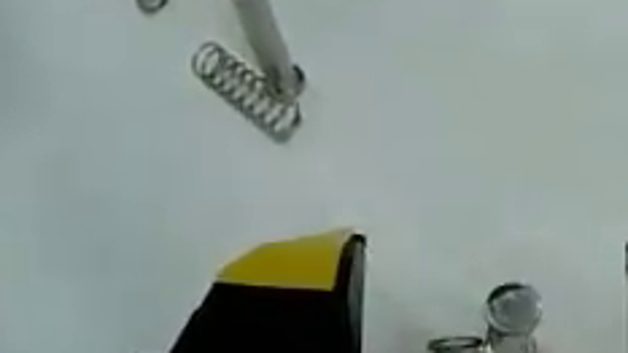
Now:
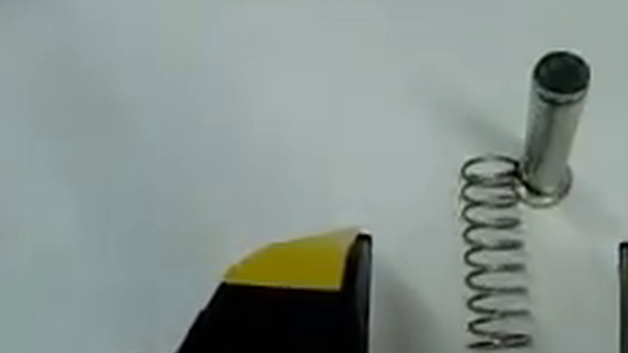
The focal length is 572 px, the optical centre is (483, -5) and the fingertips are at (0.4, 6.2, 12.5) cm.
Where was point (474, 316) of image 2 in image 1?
out of view
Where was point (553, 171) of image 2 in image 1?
[517, 343]
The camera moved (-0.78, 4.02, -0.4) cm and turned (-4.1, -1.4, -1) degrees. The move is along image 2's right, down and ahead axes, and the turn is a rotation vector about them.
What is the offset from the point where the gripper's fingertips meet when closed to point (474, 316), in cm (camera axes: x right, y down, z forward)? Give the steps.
In image 1: out of view, so can't triangulate
Depth ≈ 13.1 cm
Right of the camera ≈ -0.2 cm
Down from the camera ≈ 8.3 cm
From the fingertips = (right, down, depth) - fingertips = (-0.2, 8.3, 13.1) - (0.4, 6.2, 12.5) = (-0.6, 2.1, 0.6) cm
Between the fingers? no
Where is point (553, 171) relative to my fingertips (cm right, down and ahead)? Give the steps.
In image 1: (517, 343)
Lens distortion: too large to triangulate
Depth ≈ 14.1 cm
Right of the camera ≈ 1.8 cm
Down from the camera ≈ 4.5 cm
From the fingertips = (right, down, depth) - fingertips = (1.8, 4.5, 14.1) - (0.4, 6.2, 12.5) = (1.4, -1.7, 1.6) cm
Between the fingers? no
